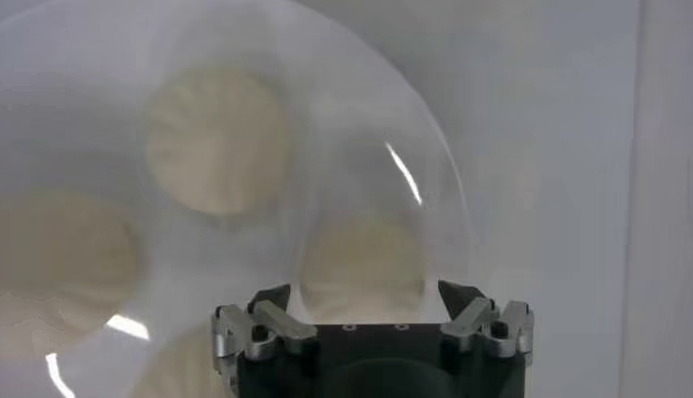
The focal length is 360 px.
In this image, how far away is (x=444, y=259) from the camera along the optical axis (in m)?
0.24

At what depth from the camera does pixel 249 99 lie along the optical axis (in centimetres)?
21.6

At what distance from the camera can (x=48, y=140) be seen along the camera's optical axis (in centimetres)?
18.6

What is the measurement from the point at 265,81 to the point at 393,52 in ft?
0.31

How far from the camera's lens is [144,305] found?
0.20 metres

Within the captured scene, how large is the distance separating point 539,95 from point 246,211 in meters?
0.24

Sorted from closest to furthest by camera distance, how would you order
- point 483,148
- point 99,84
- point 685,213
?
1. point 99,84
2. point 483,148
3. point 685,213

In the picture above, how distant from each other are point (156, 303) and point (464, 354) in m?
0.17

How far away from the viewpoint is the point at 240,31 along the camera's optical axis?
202 millimetres

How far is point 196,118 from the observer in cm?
20.9

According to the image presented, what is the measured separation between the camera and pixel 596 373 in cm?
31.4

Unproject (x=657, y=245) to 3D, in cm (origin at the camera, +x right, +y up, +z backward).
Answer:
(27.3, -4.1, -31.2)

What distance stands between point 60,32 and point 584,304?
15.95 inches

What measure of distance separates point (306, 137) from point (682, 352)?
0.37 meters

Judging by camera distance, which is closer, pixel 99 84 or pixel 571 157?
pixel 99 84

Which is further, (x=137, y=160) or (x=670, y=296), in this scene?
(x=670, y=296)

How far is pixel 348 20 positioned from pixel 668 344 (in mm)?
379

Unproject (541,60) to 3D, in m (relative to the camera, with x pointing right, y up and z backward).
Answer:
(0.157, 0.112, -0.291)

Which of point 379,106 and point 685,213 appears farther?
point 685,213

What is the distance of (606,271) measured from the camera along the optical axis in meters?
0.31

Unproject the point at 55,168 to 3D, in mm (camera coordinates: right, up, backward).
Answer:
(-151, 16, -188)

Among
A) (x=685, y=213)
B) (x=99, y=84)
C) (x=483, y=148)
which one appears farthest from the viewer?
(x=685, y=213)

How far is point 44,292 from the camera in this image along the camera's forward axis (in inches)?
7.38
